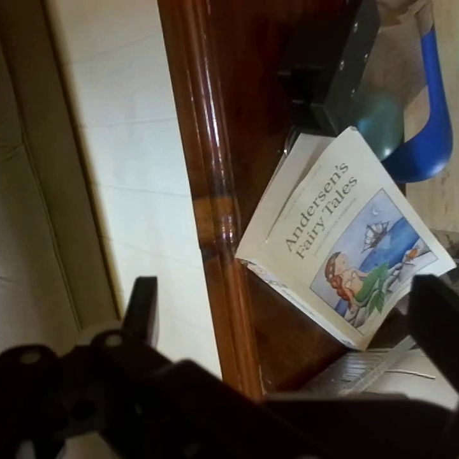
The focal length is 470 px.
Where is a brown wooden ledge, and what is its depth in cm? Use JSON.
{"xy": [252, 76], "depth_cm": 34.1}
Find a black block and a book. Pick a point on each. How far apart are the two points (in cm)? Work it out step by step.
Black block: at (330, 64), depth ≈ 32.1 cm
Book: at (349, 235), depth ≈ 39.3 cm
Difference in the image plane ≈ 12.3 cm
Depth difference = 39.3 - 32.1 = 7.2 cm
Total distance = √(difference in the image plane² + depth difference²) = √(12.3² + 7.2²) = 14.3 cm
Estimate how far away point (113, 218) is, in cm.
64.1
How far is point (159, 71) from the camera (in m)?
0.474
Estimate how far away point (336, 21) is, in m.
0.334
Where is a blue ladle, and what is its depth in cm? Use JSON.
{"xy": [428, 140], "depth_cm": 42.5}
